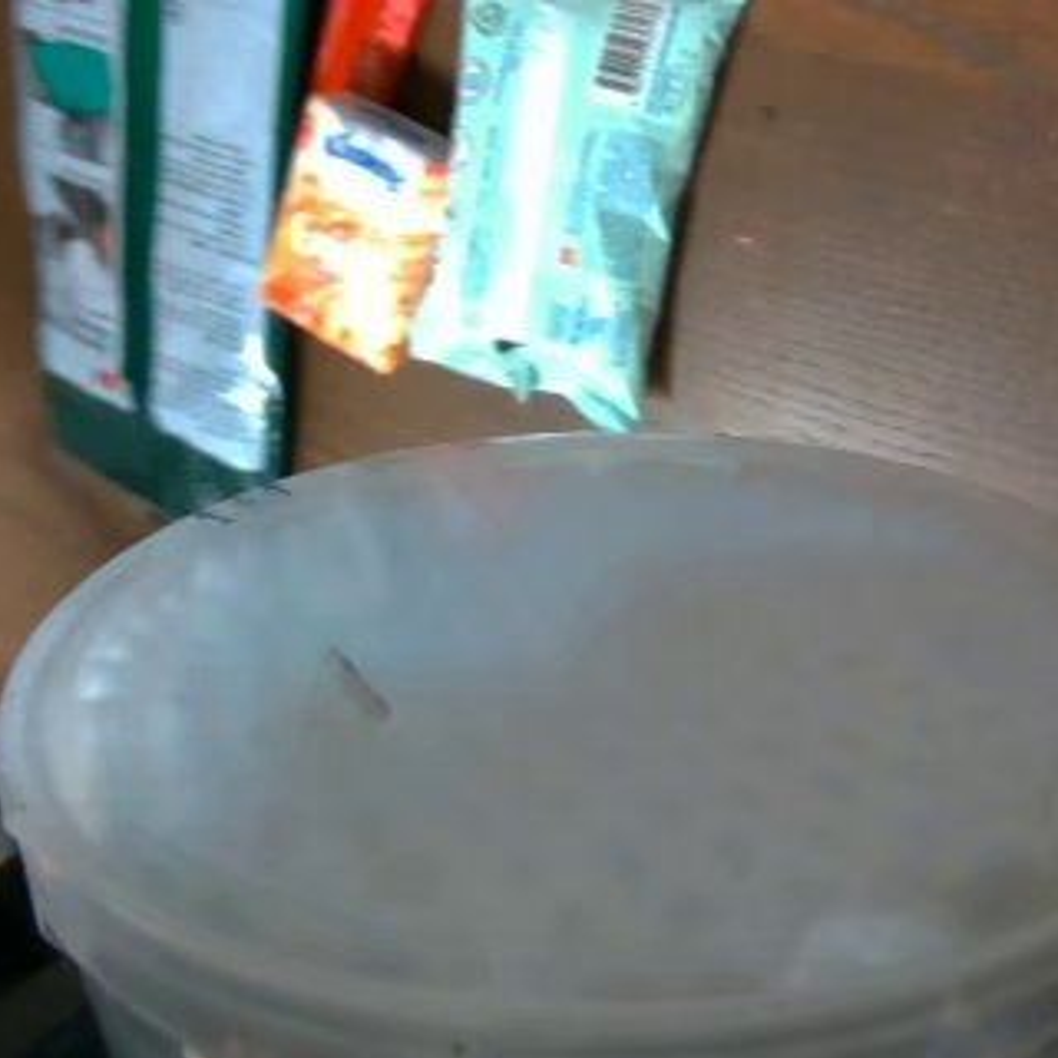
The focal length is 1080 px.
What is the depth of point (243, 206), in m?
0.364
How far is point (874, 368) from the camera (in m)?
0.310
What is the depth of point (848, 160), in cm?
29.4
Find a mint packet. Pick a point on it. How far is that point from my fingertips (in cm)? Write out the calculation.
Where the fingertips would meet: pixel (596, 984), depth ≈ 9.5 cm
Mint packet: pixel (590, 71), depth ≈ 29.2 cm
Forward = object depth − fingertip depth = 29.2 − 9.5 = 19.7 cm
Right of the fingertips ≈ -0.2 cm
Down from the fingertips ≈ -17.7 cm
Distance = √(forward² + right² + down²) = √(19.7² + (-0.2)² + (-17.7)²) = 26.5 cm
